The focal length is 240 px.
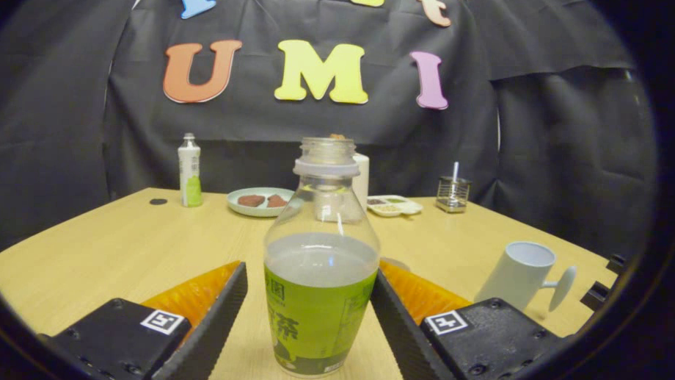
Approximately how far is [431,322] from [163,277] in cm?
31.5

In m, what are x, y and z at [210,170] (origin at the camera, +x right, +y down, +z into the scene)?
(-0.440, -0.073, 0.736)

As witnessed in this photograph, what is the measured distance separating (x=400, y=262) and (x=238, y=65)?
0.870 metres

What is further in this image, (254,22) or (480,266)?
(254,22)

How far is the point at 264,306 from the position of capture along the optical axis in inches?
9.06

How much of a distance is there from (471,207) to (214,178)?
0.871 metres

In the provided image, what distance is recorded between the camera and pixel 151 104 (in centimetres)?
61.6

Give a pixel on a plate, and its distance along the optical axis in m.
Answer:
[248, 211], 0.522 m

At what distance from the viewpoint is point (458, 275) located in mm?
305

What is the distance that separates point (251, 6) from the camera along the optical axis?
64.9 cm

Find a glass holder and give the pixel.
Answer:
[453,194]

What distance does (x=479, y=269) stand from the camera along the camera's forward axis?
1.031ft

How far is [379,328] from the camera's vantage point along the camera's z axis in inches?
8.19

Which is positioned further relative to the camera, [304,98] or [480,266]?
[304,98]

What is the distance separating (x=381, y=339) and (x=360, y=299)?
0.137m

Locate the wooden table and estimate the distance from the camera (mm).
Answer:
[128, 254], 245 mm

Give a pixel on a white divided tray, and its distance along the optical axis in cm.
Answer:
[395,204], 65.9 cm

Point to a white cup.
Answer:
(524, 273)

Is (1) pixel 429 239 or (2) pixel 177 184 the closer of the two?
(1) pixel 429 239

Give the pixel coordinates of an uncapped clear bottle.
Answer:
(321, 284)

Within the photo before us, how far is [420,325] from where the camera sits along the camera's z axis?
78mm

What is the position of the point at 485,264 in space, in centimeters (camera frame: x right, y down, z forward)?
(25.8, 15.1, 32.8)

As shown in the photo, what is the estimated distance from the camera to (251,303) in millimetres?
230
